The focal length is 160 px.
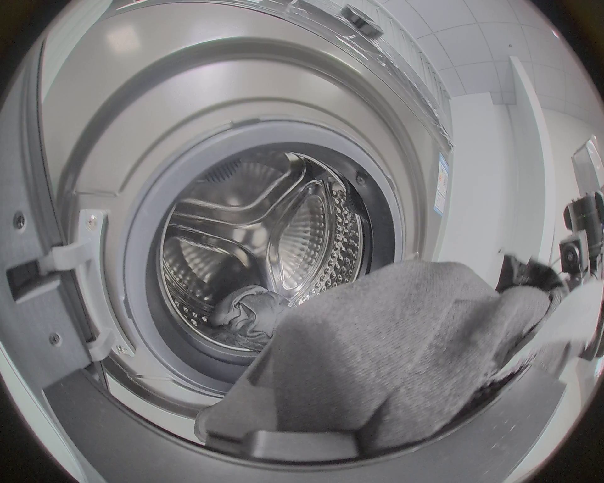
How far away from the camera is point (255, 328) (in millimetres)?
255

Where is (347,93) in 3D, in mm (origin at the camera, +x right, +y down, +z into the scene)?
(45, -143, 121)

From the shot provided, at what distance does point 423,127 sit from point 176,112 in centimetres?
29.8

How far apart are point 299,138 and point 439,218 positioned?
12.44 inches

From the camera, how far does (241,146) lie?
0.095 meters

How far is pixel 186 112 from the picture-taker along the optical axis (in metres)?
0.077

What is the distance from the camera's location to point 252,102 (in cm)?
9.4

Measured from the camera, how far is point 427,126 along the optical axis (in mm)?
181

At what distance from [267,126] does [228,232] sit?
0.310 metres

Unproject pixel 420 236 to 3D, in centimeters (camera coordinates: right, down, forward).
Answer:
(20.0, -0.7, 23.7)

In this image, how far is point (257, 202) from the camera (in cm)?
38.5

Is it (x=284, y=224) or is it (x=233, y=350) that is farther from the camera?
(x=284, y=224)

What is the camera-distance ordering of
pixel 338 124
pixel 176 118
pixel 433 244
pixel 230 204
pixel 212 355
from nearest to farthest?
pixel 176 118 → pixel 338 124 → pixel 212 355 → pixel 433 244 → pixel 230 204

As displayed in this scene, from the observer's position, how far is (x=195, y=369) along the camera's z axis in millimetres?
125

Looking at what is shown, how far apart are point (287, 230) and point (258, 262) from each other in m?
0.119

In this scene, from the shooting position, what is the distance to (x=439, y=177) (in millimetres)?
230

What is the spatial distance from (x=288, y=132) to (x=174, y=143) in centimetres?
7.9

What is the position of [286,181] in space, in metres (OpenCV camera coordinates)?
(-0.039, -0.160, 0.420)

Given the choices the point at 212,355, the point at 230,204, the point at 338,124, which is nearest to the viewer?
the point at 338,124

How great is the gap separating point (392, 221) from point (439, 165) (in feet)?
0.587

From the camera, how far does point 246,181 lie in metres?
0.372

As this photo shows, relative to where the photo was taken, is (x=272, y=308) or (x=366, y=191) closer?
(x=366, y=191)
